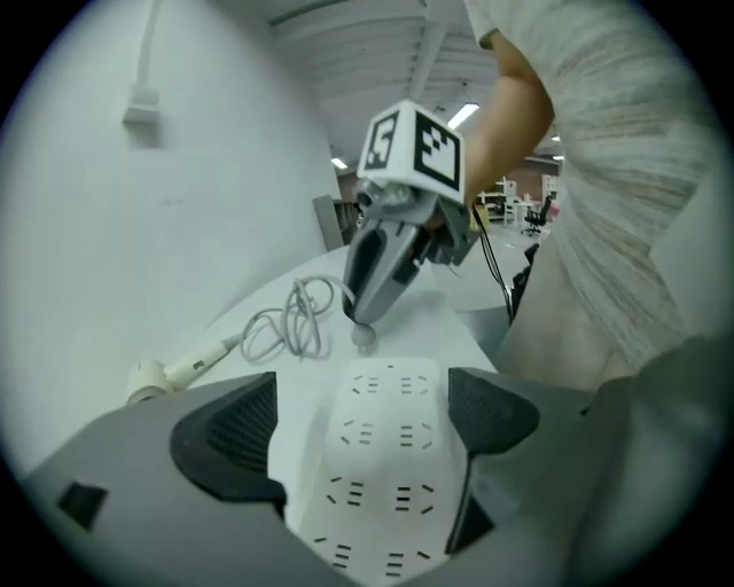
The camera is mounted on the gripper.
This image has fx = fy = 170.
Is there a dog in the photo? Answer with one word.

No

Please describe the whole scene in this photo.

A gripper in the foreground is around a white power strip with many sockets, above a white table. Another gripper with black-and-white square markers on top is held over the table by a person, near a coiled grey cord and a white hair dryer. A pale wall is on the left, and a large room with ceiling lights is in the background.

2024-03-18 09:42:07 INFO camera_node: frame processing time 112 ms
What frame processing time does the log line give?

The frame processing time is 112 ms.

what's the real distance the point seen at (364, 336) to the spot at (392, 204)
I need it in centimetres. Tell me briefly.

~12.7 centimetres

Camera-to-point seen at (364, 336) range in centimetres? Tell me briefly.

About 17.2 centimetres.

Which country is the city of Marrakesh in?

Morocco

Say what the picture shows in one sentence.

The picture shows two grippers working over a white table, with one around a white power strip and the other near the end of a coiled cord.

